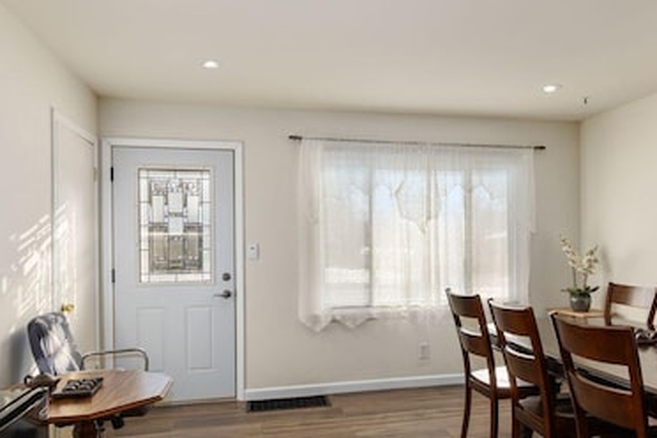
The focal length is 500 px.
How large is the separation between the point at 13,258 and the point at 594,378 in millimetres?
2765

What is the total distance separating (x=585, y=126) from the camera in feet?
15.3

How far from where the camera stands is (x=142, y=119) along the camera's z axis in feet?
13.4

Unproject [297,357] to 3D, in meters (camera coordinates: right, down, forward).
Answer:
(-0.25, 1.17, 4.18)

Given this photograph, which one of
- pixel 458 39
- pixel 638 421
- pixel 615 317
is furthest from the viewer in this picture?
pixel 615 317

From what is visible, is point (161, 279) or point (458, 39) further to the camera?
point (161, 279)

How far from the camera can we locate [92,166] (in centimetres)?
388

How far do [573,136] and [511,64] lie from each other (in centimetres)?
193

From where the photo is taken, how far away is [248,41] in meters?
2.92

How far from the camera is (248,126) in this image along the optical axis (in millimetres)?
4231

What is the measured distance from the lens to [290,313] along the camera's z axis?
4.20 meters

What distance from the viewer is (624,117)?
4.15 metres

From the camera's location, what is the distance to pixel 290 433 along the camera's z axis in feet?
10.9

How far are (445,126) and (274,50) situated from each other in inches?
79.3

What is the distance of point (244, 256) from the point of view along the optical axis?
4.15 meters

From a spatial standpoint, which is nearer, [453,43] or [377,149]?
[453,43]

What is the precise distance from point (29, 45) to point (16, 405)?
2083mm

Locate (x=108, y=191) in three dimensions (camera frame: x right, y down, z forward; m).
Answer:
(-1.67, -0.20, 4.02)

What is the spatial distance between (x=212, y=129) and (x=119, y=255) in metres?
1.23

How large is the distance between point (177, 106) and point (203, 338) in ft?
6.11

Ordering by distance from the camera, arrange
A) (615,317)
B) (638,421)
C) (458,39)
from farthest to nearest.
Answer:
(615,317), (458,39), (638,421)

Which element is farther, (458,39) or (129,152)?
(129,152)

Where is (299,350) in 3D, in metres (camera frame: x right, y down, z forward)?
(-0.23, 1.11, 4.19)
